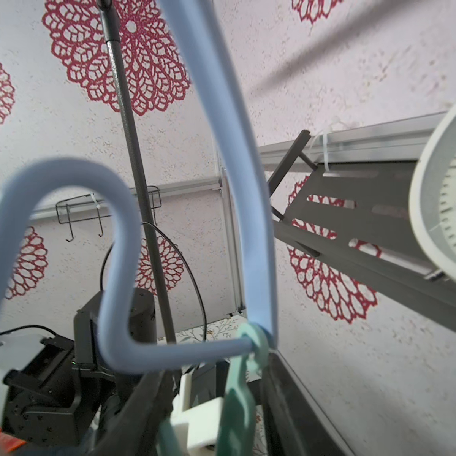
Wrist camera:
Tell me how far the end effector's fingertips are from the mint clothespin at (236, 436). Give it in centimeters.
Approximately 2.0 cm.
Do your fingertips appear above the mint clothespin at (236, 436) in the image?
Yes.
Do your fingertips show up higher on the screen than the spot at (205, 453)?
Yes.
